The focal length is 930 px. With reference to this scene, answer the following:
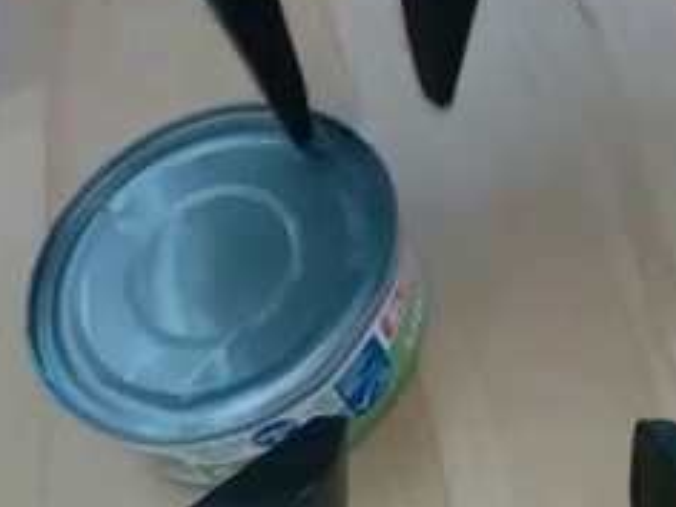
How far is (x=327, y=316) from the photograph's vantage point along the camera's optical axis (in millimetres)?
178

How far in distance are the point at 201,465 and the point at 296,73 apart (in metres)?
0.082

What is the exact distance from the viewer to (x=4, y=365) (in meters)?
0.245

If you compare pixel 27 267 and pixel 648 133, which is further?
pixel 27 267

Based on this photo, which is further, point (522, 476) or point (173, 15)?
point (173, 15)

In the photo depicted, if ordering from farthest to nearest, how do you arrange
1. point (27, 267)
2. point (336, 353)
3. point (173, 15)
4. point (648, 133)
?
point (173, 15)
point (27, 267)
point (648, 133)
point (336, 353)

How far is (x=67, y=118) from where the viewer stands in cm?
29.2

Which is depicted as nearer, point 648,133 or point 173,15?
point 648,133

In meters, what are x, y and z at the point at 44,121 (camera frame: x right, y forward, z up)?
(-0.089, 0.294, 0.040)

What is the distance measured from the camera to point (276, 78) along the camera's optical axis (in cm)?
19.3

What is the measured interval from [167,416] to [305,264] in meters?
0.040

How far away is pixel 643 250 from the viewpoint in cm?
20.6

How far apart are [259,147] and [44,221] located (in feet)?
0.306

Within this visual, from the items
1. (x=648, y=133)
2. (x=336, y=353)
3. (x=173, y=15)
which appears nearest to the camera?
(x=336, y=353)

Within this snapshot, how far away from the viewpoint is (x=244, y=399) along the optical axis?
0.174 meters

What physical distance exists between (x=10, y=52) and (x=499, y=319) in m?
0.200

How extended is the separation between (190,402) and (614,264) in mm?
99

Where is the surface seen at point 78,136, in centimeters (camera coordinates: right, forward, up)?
(-7.7, 28.5, 3.5)

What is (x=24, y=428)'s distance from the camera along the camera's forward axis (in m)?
0.232

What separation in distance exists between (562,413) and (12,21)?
236mm

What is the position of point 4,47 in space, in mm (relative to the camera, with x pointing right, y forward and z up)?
(-110, 321, 68)

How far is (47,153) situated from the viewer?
0.285 meters

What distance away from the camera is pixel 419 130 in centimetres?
24.6
